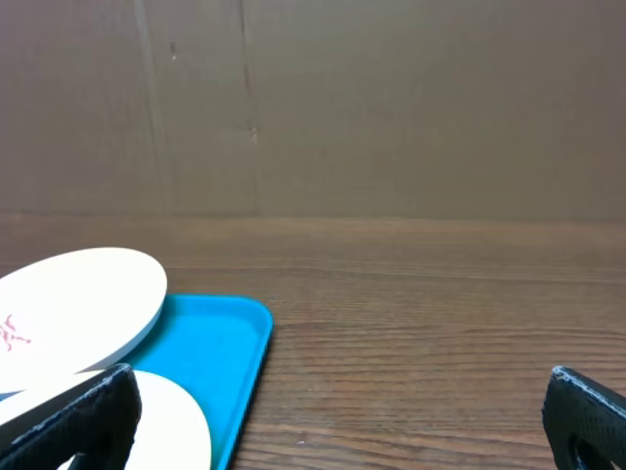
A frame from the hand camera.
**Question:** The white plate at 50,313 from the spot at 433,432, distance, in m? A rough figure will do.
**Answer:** 0.37 m

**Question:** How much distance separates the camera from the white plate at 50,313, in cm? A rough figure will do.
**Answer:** 42 cm

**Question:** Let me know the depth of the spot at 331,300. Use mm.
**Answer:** 437 mm

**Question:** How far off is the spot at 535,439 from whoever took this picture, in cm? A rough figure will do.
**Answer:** 28 cm

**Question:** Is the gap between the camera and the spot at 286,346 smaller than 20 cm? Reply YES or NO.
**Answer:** NO

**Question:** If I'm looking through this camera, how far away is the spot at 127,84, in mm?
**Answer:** 595 mm

